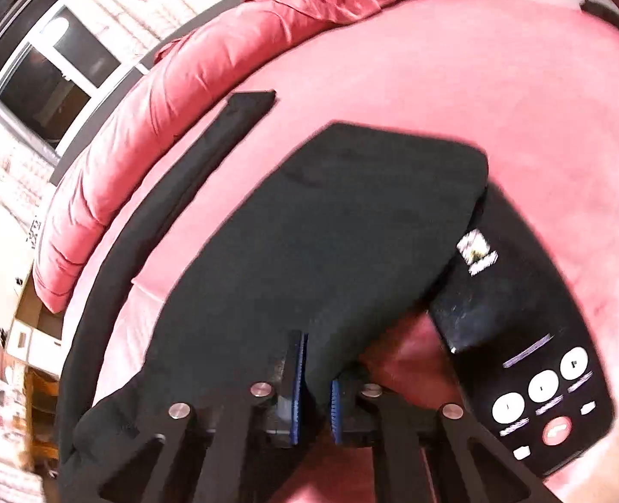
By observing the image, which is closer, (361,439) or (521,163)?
(361,439)

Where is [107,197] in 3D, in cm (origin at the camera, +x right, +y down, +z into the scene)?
(-46.9, -13.4, 47.6)

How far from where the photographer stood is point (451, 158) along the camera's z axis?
0.496 feet

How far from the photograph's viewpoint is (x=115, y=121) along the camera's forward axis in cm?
46.2

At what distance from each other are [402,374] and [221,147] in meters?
0.306

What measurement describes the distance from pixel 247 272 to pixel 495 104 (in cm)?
26.6

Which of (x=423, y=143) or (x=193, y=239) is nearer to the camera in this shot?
(x=423, y=143)

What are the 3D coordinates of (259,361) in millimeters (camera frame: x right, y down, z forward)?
(-31, 67, 152)

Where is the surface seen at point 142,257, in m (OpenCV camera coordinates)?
(-0.210, 0.004, 0.286)

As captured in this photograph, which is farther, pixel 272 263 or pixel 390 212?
pixel 272 263

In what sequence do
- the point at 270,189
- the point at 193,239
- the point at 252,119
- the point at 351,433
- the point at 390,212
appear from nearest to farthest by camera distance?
the point at 351,433, the point at 390,212, the point at 270,189, the point at 193,239, the point at 252,119

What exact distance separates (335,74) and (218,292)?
1.099 ft

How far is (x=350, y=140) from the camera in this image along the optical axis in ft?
0.625

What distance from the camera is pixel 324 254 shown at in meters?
0.160

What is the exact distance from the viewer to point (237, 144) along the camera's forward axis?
1.041 feet

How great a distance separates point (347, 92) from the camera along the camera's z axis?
0.277 metres

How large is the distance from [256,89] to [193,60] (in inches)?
7.57

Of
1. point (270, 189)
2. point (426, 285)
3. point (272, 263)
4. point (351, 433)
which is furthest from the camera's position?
point (270, 189)

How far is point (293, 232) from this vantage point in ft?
0.577

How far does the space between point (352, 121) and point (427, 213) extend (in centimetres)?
14.8

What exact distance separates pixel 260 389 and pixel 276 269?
104 mm

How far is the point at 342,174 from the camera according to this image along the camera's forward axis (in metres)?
0.177

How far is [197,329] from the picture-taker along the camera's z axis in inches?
7.30
